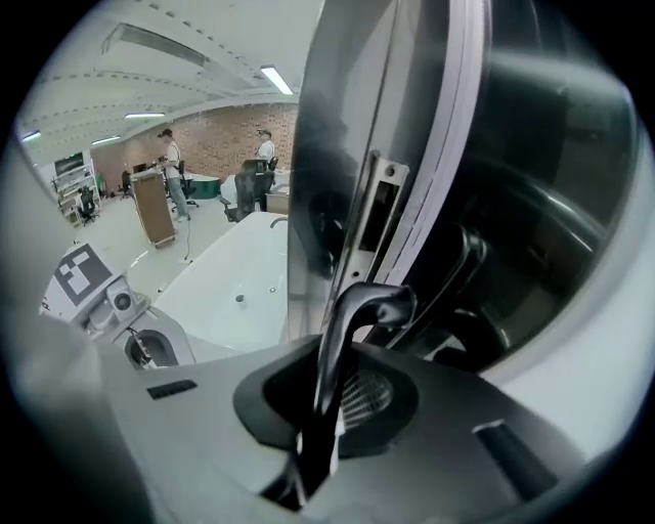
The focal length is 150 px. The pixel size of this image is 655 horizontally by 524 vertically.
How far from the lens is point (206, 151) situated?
312.9cm

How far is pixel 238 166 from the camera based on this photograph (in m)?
3.29

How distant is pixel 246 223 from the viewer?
4.551 ft

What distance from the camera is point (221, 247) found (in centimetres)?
105.4

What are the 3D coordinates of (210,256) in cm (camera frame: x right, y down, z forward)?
(-86.4, -2.5, 94.8)

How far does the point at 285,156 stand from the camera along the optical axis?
3.09m

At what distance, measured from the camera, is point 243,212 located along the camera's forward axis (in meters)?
1.66

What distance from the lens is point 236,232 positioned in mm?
1240

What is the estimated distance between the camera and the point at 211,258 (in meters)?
0.94

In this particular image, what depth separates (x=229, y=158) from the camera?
3.19 metres
